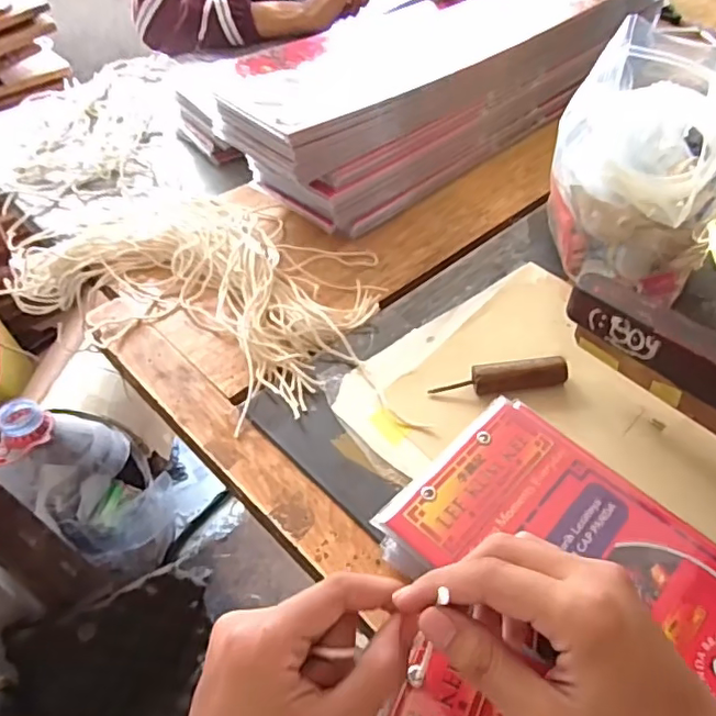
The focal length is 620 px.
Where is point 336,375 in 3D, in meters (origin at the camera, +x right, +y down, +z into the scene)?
(-0.014, 0.012, 0.451)

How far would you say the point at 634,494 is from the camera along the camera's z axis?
0.325 m

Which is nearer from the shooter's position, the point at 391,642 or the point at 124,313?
the point at 391,642

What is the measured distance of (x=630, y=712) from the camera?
8.14 inches

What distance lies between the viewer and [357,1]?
0.893 meters

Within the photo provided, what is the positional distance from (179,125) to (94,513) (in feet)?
2.284

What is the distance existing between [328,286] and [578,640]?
358 millimetres

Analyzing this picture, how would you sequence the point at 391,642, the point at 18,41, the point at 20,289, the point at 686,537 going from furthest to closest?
the point at 18,41 → the point at 20,289 → the point at 686,537 → the point at 391,642

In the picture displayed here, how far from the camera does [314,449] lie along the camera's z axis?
1.348 ft

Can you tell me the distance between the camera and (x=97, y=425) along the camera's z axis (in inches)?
44.62

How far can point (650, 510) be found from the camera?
31.9 centimetres

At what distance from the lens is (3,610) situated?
101.9 centimetres

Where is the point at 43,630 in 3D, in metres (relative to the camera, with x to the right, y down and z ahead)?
(-0.488, 0.430, 1.029)

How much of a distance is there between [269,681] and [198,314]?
325 mm

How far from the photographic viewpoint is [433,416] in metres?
0.416

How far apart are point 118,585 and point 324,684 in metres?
0.958

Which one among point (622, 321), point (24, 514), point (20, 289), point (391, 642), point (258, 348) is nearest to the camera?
point (391, 642)

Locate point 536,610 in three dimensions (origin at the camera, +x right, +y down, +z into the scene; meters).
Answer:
(0.067, 0.094, 0.224)

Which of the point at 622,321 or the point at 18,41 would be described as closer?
the point at 622,321

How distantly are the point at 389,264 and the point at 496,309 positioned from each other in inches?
4.18

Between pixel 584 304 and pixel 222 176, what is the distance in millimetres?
448

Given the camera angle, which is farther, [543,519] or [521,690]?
[543,519]

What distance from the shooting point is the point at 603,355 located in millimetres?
416
